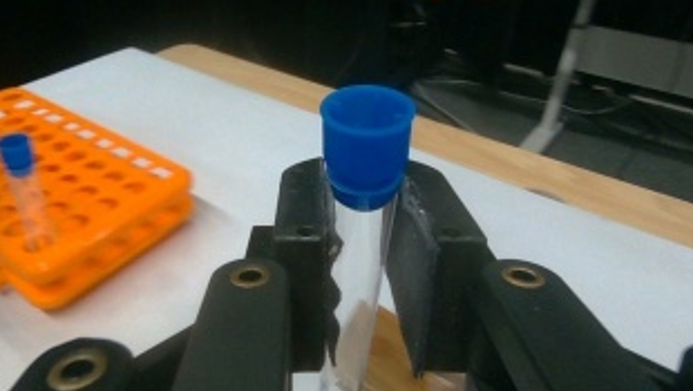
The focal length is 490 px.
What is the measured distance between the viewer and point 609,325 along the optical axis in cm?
31.2

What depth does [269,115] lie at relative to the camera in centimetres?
50.5

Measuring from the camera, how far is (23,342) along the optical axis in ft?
0.894

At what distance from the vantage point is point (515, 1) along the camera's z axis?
5.085ft

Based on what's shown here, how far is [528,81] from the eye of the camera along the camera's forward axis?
210.7 centimetres

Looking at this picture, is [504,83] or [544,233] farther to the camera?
[504,83]

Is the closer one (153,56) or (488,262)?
(488,262)

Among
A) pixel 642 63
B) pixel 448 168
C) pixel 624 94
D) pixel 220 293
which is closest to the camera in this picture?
pixel 220 293

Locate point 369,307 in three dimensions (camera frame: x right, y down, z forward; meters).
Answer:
(0.004, 0.022, 0.098)

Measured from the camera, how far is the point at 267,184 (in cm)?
40.8

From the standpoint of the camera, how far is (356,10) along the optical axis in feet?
4.957

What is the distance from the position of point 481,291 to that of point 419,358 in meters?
0.020

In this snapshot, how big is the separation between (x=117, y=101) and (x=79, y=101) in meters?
0.042

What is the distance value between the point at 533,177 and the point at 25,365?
426mm

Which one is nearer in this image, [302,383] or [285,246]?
[285,246]

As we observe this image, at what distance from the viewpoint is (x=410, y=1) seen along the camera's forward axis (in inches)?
76.77

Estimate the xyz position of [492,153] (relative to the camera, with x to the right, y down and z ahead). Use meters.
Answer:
(0.147, -0.043, 0.503)

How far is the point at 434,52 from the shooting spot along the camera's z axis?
210.5 centimetres

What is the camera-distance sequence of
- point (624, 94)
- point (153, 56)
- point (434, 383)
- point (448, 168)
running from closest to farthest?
point (434, 383) → point (448, 168) → point (153, 56) → point (624, 94)

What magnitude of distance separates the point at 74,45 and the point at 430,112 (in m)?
1.212

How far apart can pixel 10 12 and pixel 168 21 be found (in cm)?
51.2

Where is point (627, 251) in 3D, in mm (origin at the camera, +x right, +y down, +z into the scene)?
(200, 40, 365)

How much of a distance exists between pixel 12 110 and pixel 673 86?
170.1 cm
